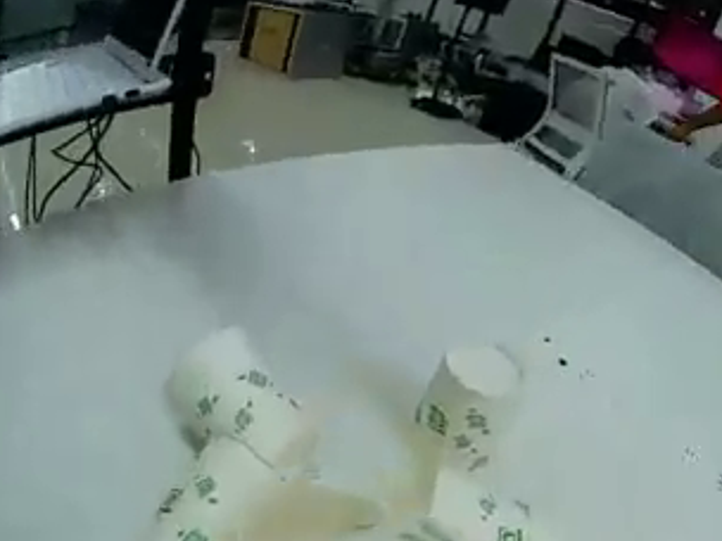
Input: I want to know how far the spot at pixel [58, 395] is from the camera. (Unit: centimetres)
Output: Estimated at 32.5 centimetres.
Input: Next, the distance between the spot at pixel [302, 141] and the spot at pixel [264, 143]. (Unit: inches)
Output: It comes to 10.1 inches.
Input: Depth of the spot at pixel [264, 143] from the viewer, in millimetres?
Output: Somewhere near 2899 millimetres.
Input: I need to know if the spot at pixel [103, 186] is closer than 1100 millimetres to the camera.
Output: No.
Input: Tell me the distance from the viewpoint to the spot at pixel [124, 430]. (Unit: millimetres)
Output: Estimated at 312 millimetres.
